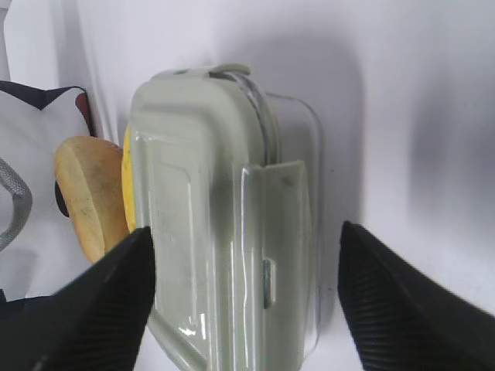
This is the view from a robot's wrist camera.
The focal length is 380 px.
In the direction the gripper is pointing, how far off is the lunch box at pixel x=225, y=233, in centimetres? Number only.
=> 2.0
